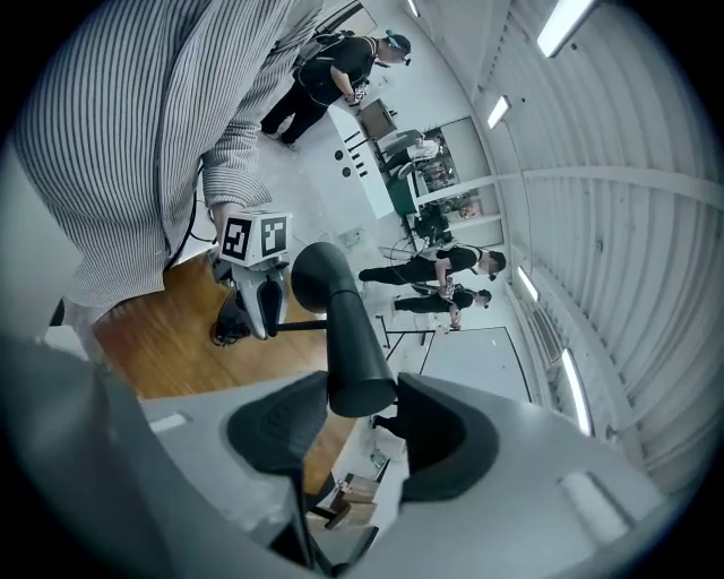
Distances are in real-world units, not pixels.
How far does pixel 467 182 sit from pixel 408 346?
454.1 cm

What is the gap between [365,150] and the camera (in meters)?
1.803

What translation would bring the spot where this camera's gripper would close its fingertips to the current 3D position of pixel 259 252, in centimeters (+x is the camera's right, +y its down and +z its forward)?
(-13.2, -10.0, 10.2)

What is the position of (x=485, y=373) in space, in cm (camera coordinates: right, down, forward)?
(106.4, 74.3, 120.0)

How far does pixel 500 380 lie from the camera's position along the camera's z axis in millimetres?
1061

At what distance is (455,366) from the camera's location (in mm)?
1437

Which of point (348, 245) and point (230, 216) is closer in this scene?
point (230, 216)

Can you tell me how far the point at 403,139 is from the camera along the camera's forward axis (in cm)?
325.7

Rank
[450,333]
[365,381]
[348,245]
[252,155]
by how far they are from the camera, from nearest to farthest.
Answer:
[365,381], [252,155], [450,333], [348,245]

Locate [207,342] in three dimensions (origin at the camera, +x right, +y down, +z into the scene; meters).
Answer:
(-0.407, 0.143, 0.348)

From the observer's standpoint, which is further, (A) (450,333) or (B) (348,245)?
(B) (348,245)

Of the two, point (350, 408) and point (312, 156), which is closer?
point (350, 408)

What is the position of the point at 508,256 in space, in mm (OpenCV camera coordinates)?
(4258, -927, 4071)

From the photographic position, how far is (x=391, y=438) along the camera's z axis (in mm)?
2302

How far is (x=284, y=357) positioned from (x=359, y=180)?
1.920 metres

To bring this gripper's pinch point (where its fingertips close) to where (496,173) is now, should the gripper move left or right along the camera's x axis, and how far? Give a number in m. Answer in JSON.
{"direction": "right", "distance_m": 3.405}

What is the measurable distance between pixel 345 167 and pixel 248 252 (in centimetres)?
202.9

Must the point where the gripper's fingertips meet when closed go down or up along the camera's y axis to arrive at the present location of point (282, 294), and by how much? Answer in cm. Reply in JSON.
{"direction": "up", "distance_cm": 4.1}

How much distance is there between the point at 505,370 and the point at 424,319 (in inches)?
140.98

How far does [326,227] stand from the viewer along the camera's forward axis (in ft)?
7.207

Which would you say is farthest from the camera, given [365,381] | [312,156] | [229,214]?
[312,156]

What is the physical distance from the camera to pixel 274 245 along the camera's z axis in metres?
0.231

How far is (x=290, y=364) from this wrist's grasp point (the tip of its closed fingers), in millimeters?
580

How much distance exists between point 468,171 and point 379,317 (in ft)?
14.654

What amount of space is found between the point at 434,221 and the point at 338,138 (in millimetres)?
3919

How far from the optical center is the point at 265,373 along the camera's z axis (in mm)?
479

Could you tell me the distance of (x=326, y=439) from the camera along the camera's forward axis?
2.091ft
